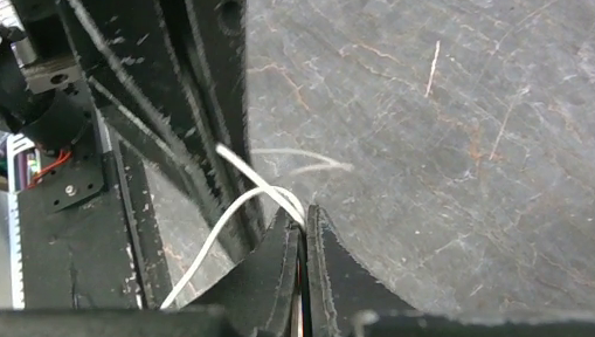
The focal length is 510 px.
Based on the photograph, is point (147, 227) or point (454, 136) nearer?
point (454, 136)

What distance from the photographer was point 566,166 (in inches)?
16.49

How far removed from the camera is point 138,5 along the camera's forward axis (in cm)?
12.2

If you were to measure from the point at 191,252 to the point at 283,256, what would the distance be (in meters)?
0.389

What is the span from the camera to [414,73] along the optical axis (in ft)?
1.647

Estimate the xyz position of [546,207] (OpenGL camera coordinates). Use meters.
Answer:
(0.204, -0.032, -0.408)

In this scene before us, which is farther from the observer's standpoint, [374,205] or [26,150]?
[26,150]

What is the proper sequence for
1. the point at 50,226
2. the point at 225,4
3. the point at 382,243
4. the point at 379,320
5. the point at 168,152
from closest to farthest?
the point at 379,320
the point at 225,4
the point at 168,152
the point at 382,243
the point at 50,226

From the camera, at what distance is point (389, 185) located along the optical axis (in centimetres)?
45.4

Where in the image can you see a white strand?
[220,222]

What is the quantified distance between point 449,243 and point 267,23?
331mm

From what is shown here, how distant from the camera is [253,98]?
21.33 inches

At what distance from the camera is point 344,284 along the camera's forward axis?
88mm

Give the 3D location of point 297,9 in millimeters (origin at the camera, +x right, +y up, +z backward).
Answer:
(0, 185, -587)

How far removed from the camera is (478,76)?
481 mm

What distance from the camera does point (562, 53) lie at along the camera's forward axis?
469 millimetres

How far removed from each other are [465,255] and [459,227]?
0.024 m
